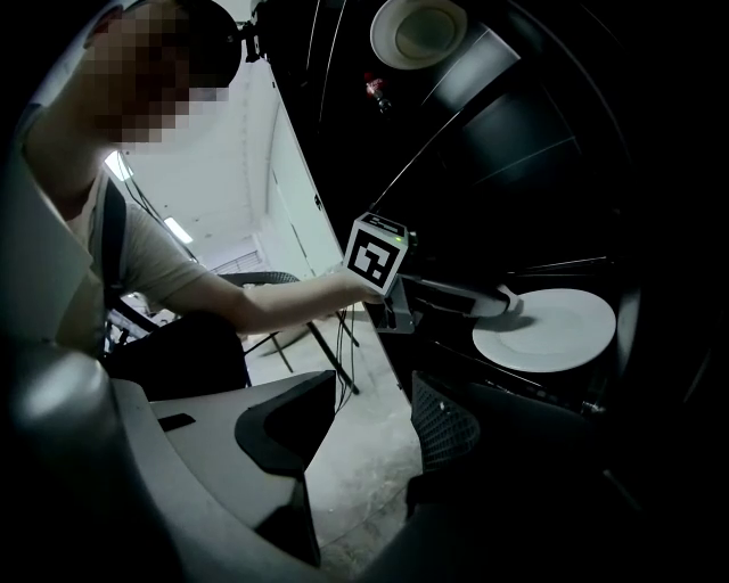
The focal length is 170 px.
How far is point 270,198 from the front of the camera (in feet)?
8.61

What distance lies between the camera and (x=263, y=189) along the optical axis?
2.63 m

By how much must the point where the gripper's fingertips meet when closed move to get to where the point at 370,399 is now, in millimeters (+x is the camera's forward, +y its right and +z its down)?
(389, -2, 291)

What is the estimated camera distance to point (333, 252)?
153.2 cm

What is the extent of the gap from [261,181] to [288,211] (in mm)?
1266

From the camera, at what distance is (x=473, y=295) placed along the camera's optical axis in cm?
16.3

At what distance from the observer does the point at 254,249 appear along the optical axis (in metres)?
4.27

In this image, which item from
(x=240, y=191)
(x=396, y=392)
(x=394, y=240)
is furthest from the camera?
(x=240, y=191)

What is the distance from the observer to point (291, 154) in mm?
1384

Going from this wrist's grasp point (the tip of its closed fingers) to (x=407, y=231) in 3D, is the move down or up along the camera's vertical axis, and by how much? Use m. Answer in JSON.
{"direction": "up", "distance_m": 0.127}

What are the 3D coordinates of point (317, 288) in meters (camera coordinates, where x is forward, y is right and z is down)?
(0.247, -0.083, -0.003)

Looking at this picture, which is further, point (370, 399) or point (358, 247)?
point (370, 399)

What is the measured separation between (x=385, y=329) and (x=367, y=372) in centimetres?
46.6

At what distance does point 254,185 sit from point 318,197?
11.537 feet

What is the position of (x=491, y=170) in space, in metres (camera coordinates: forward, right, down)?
(0.230, 0.205, -0.210)

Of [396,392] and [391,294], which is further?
[396,392]

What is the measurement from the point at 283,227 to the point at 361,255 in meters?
2.99

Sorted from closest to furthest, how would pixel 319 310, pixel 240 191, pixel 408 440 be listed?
pixel 319 310
pixel 408 440
pixel 240 191

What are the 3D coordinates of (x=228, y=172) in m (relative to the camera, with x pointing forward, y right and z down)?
(2.005, -2.384, -1.943)

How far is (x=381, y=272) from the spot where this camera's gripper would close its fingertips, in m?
0.11

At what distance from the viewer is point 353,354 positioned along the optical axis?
2.779 feet

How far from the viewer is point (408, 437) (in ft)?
1.05

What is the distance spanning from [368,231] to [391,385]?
510 mm

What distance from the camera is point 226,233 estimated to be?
3.42 metres

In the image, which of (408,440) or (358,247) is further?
(408,440)

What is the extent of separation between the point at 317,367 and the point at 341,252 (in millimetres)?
809

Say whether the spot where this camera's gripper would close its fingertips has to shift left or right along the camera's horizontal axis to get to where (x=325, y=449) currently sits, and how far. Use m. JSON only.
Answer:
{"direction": "left", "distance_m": 0.125}
